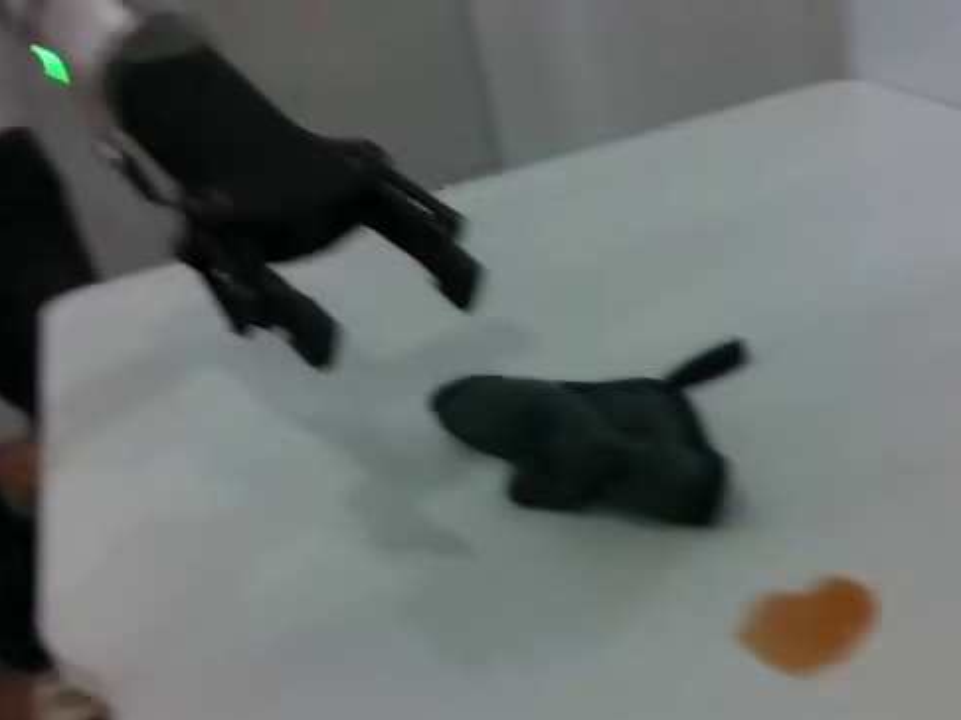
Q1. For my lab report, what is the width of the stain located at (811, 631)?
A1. 4.4 cm

